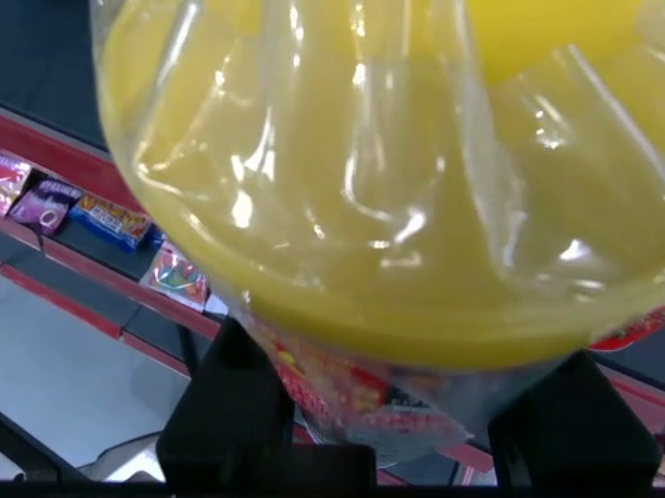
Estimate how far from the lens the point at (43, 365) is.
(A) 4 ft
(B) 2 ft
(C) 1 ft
A
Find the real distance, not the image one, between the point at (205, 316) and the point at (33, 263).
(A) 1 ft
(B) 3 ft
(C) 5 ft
B
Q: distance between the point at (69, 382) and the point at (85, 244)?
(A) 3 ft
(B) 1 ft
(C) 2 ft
C
